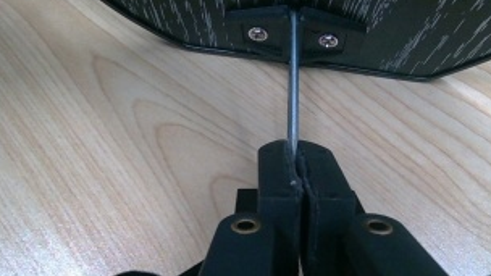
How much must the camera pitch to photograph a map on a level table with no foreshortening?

About 34 deg.

